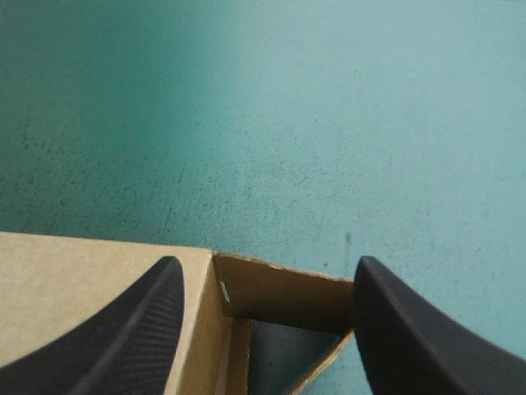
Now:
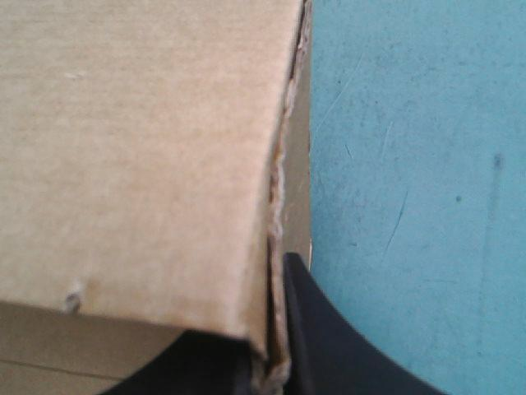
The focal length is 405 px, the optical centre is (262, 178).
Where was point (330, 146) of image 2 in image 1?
[245, 233]
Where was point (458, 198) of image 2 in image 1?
[325, 264]
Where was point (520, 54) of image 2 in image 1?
[359, 167]
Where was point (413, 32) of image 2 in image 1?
[294, 153]
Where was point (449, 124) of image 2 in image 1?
[318, 215]
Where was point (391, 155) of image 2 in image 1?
[284, 237]
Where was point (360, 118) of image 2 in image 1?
[263, 213]
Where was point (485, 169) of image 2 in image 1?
[341, 243]
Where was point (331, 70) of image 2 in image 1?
[243, 180]
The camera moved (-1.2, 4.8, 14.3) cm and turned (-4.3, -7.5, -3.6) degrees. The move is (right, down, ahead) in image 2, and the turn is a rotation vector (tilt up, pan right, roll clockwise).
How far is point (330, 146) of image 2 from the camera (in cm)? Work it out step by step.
Same point in image 1: (245, 233)
Lens distortion: small
Corrected for the turn = (245, 233) rotated by (4.3, 7.5, 3.6) degrees = (296, 203)
Disparity in y = 203 - 146 = 57 px
Pixels from centre = 203 - 178 = 25 px
Depth = (focal length * move down - pixels from centre * move ahead) / disparity = (405 * 4.8 - 25 * 14.3) / 57 = (1944 - 357.5) / 57 = 1586.5 / 57 = 27.8 cm
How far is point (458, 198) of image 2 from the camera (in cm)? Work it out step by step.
Same point in image 1: (325, 264)
Lens distortion: small
Corrected for the turn = (325, 264) rotated by (4.3, 7.5, 3.6) degrees = (375, 240)
Disparity in x = 375 - 458 = -83 px
Pixels from centre = 375 - 262 = 113 px
Depth = (focal length * move right - pixels from centre * move ahead) / disparity = (405 * (-1.2) - 113 * 14.3) / (-83) = (-486 - 1615.9) / (-83) = -2101.9 / (-83) = 25.3 cm
